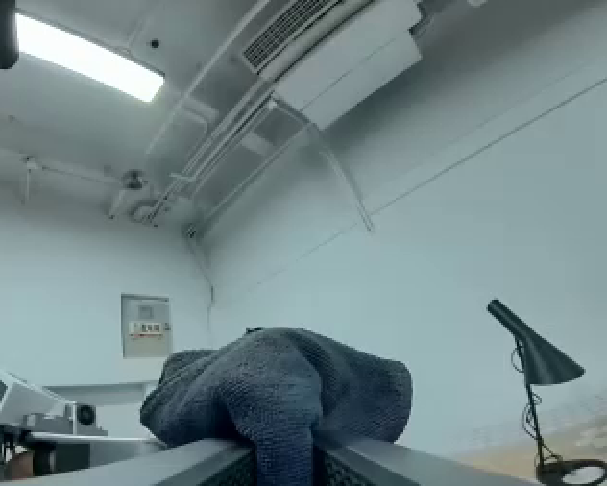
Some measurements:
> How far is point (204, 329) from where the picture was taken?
Roughly 273 centimeters from the viewpoint.
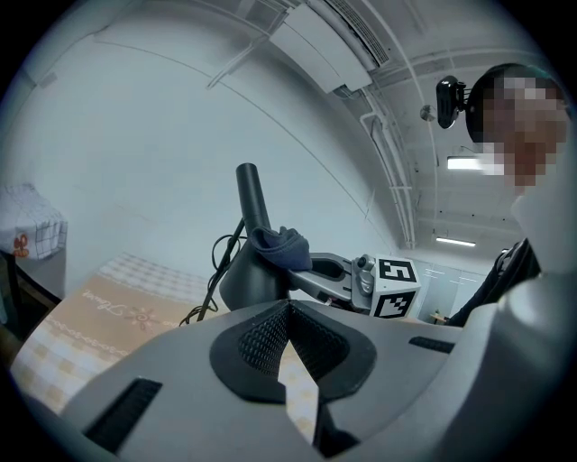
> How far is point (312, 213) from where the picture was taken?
Roughly 144 centimeters from the viewpoint.
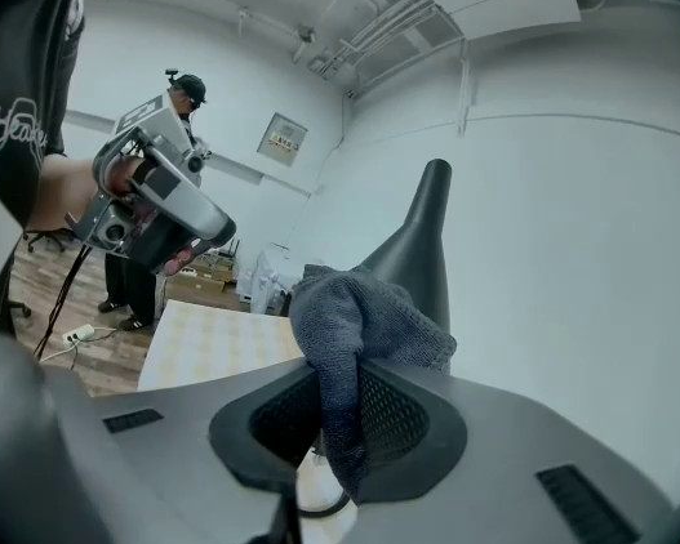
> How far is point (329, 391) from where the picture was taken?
Roughly 9 centimeters from the viewpoint.
